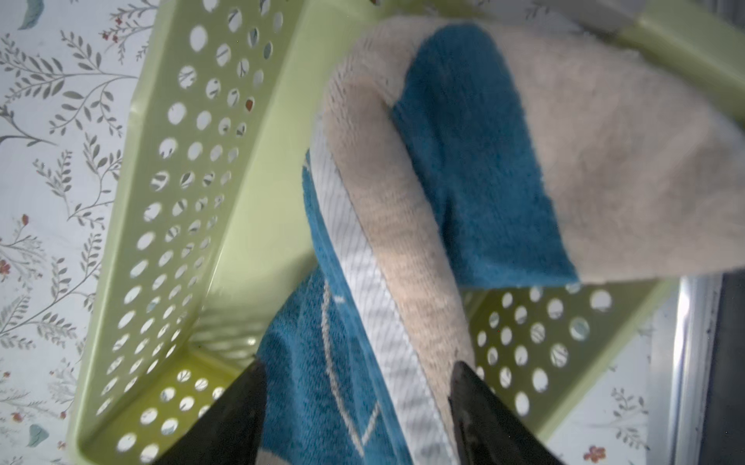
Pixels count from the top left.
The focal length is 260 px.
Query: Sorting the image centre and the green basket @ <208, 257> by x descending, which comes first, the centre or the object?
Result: the centre
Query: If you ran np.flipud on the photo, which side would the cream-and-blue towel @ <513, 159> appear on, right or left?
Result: right
